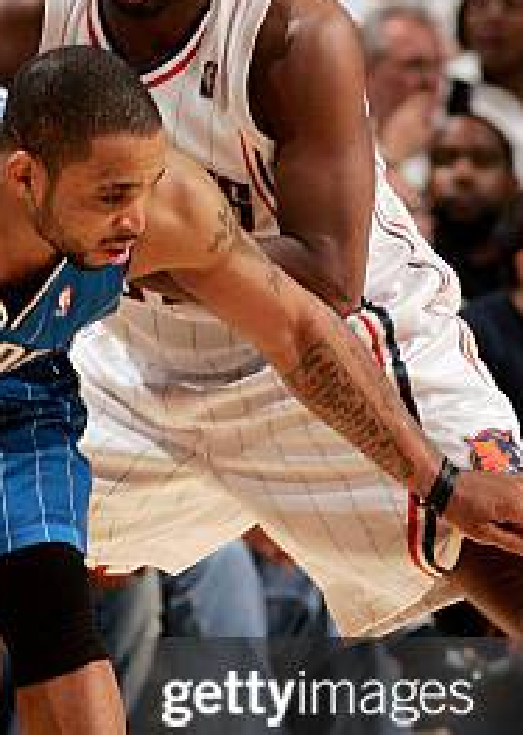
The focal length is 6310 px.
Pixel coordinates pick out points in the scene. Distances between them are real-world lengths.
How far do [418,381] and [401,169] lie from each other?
693cm

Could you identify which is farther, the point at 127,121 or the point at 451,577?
the point at 451,577

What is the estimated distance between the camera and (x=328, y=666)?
13.9 meters

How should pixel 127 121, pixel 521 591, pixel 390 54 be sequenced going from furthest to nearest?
pixel 390 54 > pixel 521 591 > pixel 127 121

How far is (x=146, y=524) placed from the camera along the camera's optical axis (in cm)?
1026

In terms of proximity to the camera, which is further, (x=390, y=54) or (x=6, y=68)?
(x=390, y=54)

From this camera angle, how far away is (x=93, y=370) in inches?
403

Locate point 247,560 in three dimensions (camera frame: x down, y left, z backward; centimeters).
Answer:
(43, 3, -1395)

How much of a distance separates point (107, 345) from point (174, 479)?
0.28 meters

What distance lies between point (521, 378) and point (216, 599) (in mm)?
1001

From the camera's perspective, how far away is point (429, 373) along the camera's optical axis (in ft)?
32.0

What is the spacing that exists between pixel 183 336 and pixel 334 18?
2.58 ft

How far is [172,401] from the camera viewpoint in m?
9.98

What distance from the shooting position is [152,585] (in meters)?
13.7

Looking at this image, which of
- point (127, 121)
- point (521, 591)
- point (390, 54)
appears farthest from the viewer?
point (390, 54)

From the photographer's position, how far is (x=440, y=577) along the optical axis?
31.8ft

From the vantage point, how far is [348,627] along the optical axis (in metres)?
10.3

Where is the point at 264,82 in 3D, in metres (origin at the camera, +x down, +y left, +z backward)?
(-0.43, 0.00, -9.46)

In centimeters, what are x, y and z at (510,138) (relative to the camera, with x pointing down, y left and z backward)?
(-63, -68, -1725)

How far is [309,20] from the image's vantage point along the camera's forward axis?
9358mm

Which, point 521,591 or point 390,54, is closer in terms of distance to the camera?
point 521,591

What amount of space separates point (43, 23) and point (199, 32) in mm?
258

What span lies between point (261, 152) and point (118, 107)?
1.68 m
